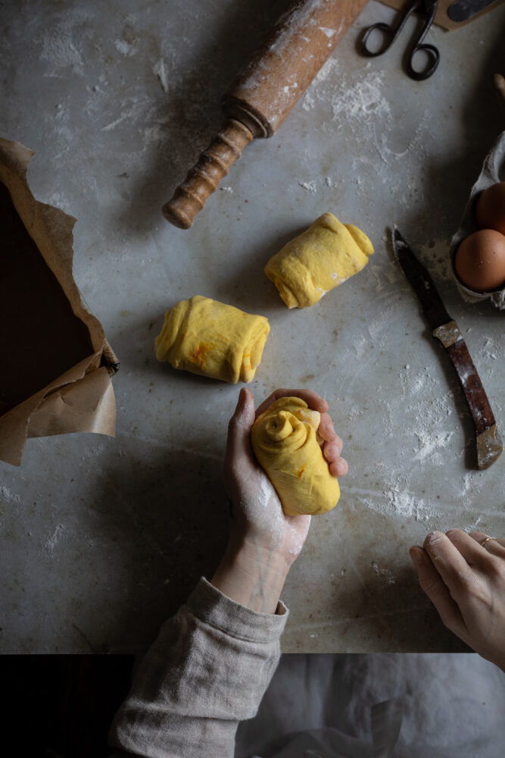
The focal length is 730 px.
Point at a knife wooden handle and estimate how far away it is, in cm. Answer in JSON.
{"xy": [472, 386], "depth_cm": 59.6}
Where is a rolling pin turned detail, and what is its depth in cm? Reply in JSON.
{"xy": [207, 173], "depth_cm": 56.2}
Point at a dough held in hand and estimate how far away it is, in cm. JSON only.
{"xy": [294, 456], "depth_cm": 51.1}
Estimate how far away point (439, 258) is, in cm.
61.2
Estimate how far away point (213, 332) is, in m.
0.545
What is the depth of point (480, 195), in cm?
59.0
